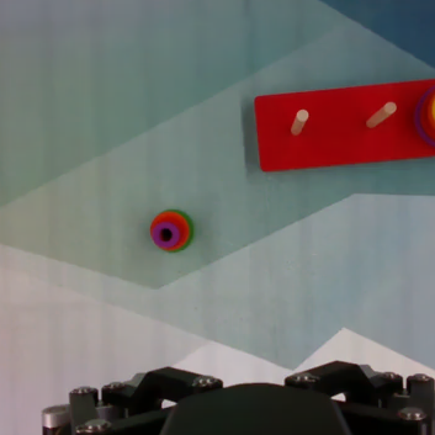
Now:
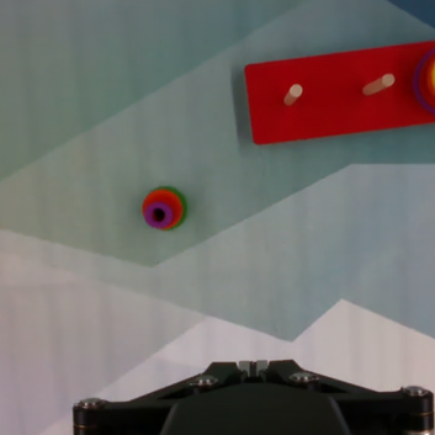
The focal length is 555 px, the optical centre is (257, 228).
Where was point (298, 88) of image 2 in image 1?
[304, 112]
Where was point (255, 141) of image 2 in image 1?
[262, 168]
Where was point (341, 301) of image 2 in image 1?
[344, 330]
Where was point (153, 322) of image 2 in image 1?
[155, 345]
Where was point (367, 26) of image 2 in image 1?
[372, 64]
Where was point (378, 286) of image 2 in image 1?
[381, 315]
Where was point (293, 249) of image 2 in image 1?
[297, 275]
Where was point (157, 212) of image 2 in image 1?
[164, 232]
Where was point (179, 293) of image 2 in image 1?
[182, 316]
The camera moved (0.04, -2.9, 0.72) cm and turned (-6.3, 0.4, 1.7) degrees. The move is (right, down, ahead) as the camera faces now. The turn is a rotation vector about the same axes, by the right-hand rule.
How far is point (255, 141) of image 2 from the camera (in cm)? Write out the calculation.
Match in image 1: (262, 168)
Lens distortion: small
Corrected for the turn = (262, 168) rotated by (6.3, -0.4, -1.7) degrees = (255, 105)
Parallax in y = 105 − 141 = -36 px
Pixels from centre = 105 − 228 = -123 px
Depth = (focal length × move down − pixels from centre × move ahead) / parallax = (555 × (-2.9) − (-123) × 0.72) / (-36) = (-1609.5 − (-88.56)) / (-36) = -1520.94 / (-36) = 42.2 cm
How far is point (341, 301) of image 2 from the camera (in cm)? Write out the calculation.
Match in image 1: (344, 330)
Lens distortion: small
Corrected for the turn = (344, 330) rotated by (6.3, -0.4, -1.7) degrees = (341, 265)
Parallax in y = 265 − 301 = -36 px
Pixels from centre = 265 − 228 = 37 px
Depth = (focal length × move down − pixels from centre × move ahead) / parallax = (555 × (-2.9) − 37 × 0.72) / (-36) = (-1609.5 − 26.64) / (-36) = -1636.14 / (-36) = 45.4 cm
